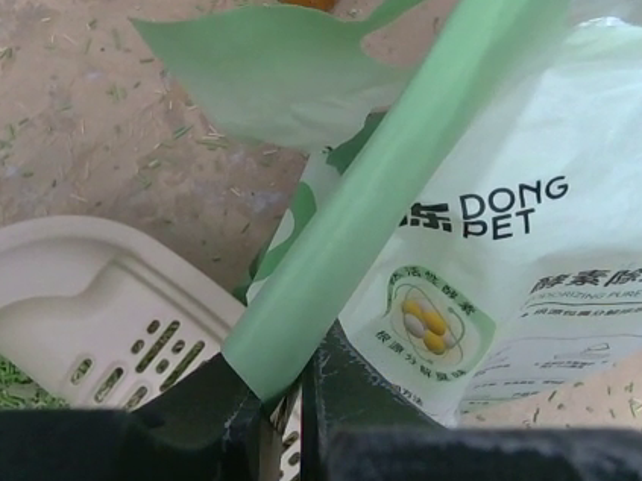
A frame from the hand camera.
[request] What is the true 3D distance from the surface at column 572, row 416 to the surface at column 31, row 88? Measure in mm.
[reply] 387
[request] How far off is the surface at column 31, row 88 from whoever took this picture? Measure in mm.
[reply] 355
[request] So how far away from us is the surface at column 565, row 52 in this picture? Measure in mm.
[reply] 142
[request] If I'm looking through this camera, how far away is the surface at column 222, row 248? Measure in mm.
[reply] 351
